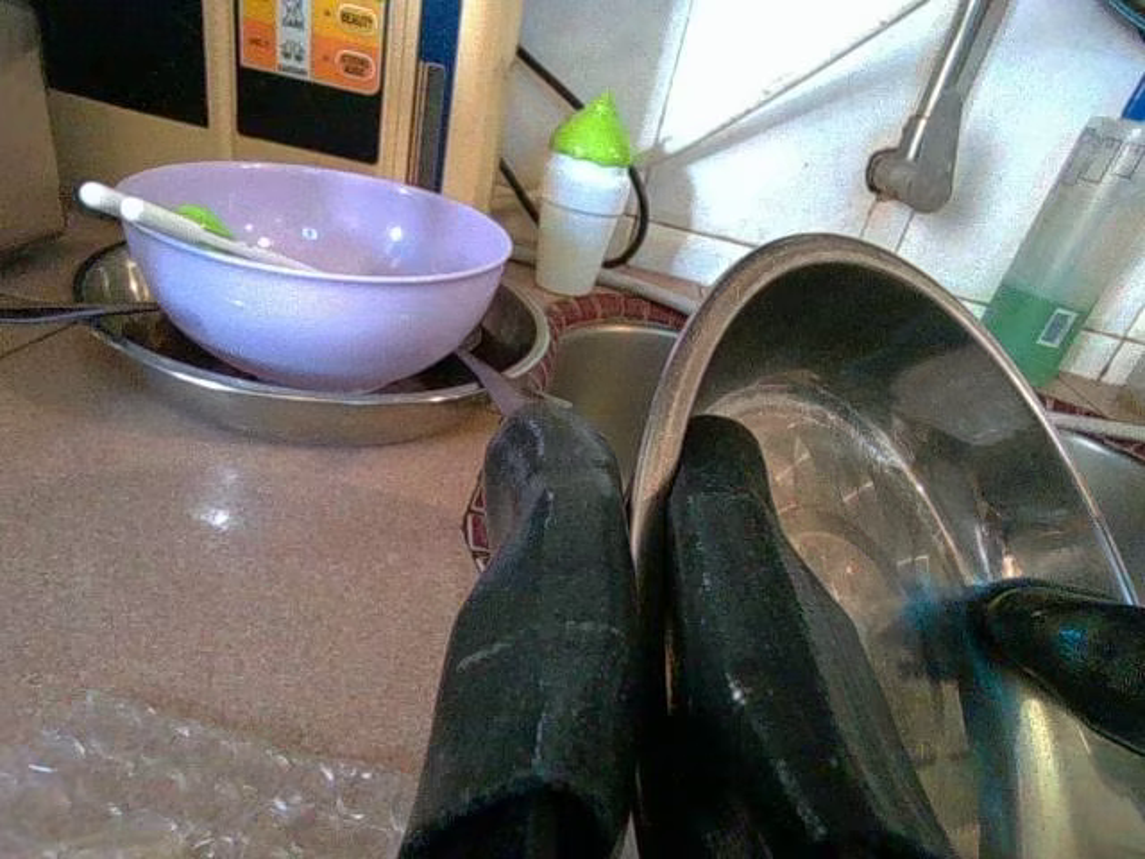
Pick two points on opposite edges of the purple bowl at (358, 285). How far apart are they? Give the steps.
True span ≈ 11.7 cm
Endpoints: (130, 248), (486, 307)
Span in the image = √((486 - 130)² + (307 - 248)²) = 361 px
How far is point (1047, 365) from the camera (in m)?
0.497
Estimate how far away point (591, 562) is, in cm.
6.5
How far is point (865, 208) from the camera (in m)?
0.508
